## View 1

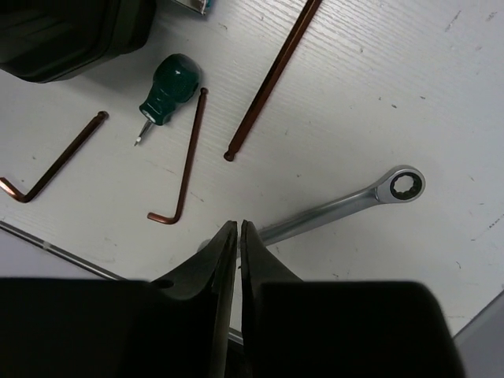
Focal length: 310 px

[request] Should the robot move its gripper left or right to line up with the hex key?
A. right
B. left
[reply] B. left
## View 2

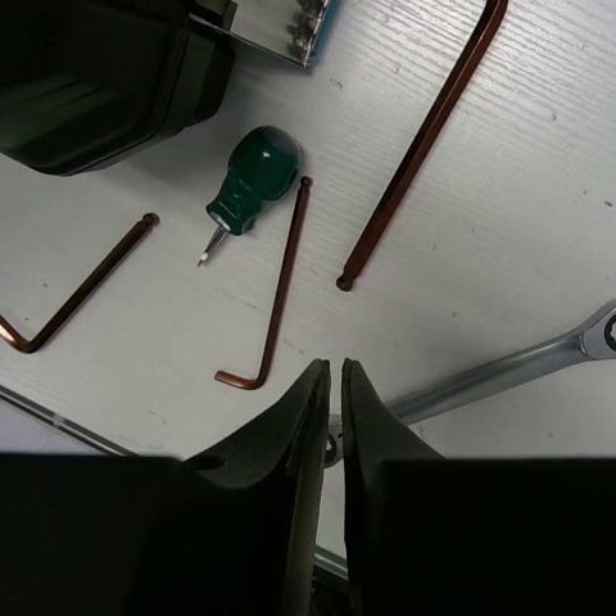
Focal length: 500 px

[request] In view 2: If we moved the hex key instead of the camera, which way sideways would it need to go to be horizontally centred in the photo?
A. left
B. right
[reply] B. right
